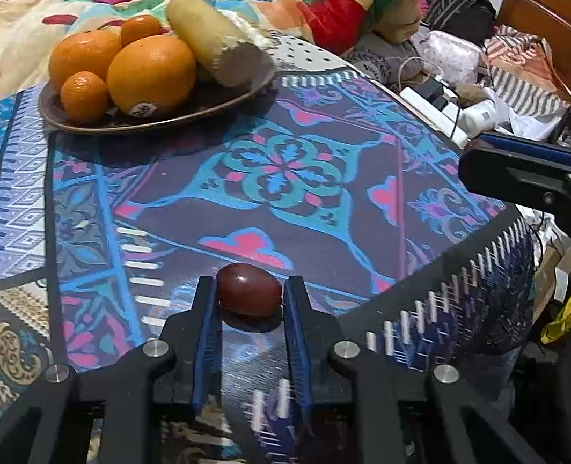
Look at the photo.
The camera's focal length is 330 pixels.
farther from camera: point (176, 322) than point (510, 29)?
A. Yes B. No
B. No
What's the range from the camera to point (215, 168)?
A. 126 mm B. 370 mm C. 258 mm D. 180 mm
D. 180 mm
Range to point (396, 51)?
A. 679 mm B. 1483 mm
A. 679 mm
